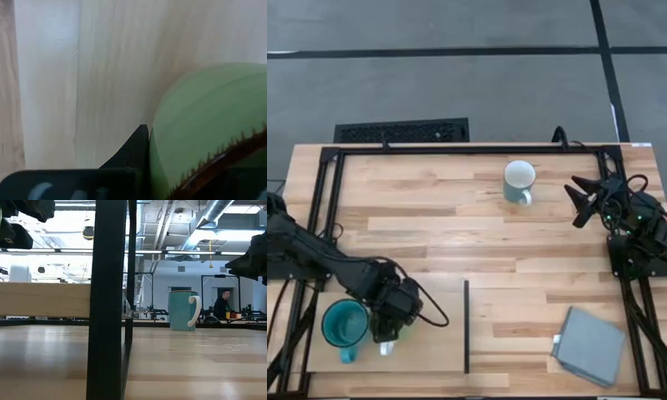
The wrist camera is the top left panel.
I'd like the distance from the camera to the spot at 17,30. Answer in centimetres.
~16.1 centimetres
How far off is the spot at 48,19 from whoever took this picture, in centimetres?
~16.0 centimetres
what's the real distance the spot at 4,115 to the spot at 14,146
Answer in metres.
~0.038 metres
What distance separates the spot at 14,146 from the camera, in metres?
~0.199 metres
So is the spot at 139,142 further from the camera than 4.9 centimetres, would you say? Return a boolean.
True
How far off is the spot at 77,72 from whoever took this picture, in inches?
~7.0 inches
